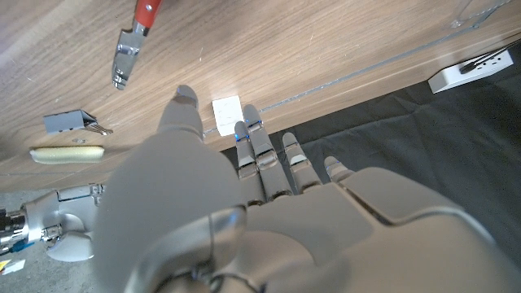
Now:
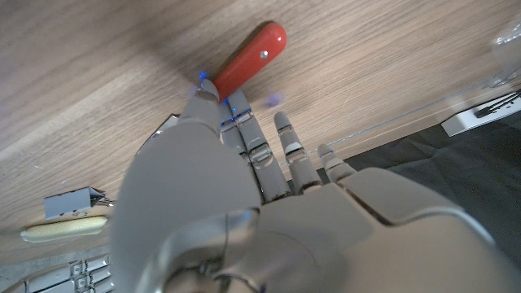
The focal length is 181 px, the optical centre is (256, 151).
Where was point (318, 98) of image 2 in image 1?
[281, 31]
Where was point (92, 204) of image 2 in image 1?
[86, 127]
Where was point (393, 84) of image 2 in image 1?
[357, 22]
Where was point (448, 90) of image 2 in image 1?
[422, 36]
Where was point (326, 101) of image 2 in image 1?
[290, 36]
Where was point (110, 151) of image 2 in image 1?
[91, 71]
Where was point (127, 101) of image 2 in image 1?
[95, 15]
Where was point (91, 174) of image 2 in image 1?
[80, 95]
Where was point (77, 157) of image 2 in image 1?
[63, 73]
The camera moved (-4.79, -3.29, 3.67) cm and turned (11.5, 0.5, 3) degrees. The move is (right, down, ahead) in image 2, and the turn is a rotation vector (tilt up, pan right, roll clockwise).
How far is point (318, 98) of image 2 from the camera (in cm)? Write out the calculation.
Same point in image 1: (281, 31)
Lens distortion: small, but non-square pixels can throw off triangulation
Estimated depth ≈ 20.4 cm
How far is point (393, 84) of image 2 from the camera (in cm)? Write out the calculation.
Same point in image 1: (357, 22)
Lens distortion: small, but non-square pixels can throw off triangulation
Estimated depth ≈ 22.2 cm
